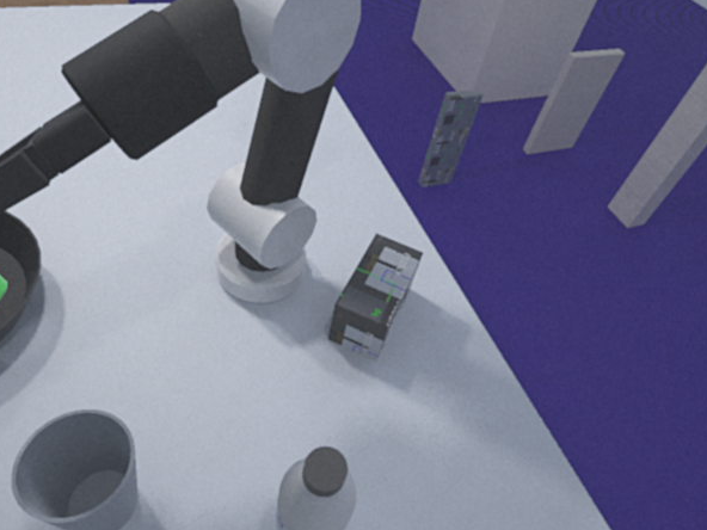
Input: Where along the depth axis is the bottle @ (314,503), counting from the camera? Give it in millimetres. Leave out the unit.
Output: 367
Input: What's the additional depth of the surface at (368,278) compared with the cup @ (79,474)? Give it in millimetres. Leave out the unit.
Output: 125
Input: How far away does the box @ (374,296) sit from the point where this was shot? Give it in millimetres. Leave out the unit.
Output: 594
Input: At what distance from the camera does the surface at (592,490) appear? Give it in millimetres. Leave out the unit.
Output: 1525
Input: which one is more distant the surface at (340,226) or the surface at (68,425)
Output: surface at (340,226)
